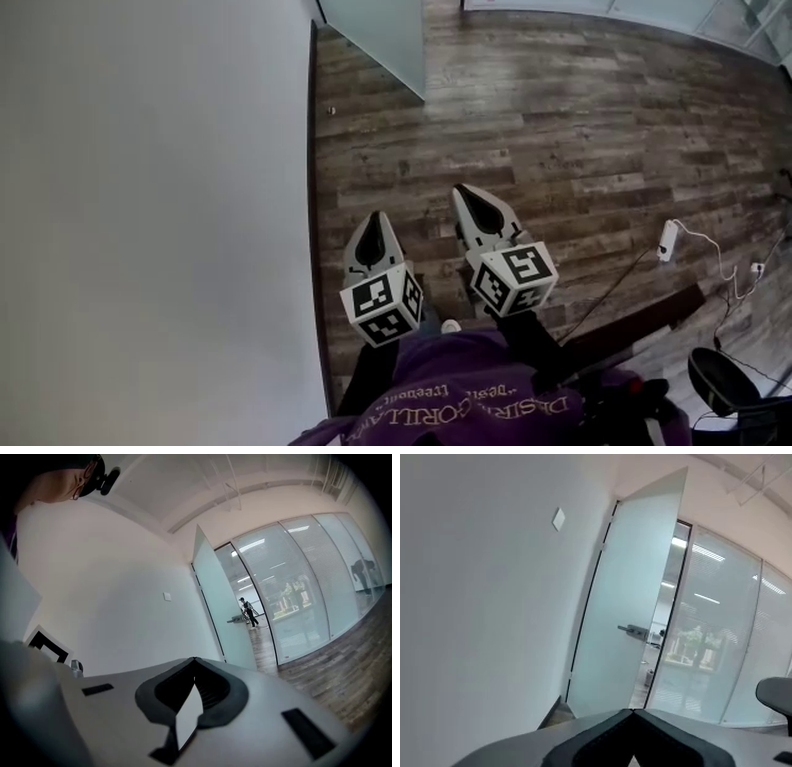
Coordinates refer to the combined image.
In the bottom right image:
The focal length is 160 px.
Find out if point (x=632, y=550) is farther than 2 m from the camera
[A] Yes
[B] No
B
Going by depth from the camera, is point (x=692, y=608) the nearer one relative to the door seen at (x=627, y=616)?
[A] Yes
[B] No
B
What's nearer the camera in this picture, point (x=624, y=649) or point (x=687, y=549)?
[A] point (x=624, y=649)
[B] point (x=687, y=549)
A
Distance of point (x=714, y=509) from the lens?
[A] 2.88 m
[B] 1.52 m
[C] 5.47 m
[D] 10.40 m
B
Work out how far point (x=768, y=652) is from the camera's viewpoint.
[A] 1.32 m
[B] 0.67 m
A
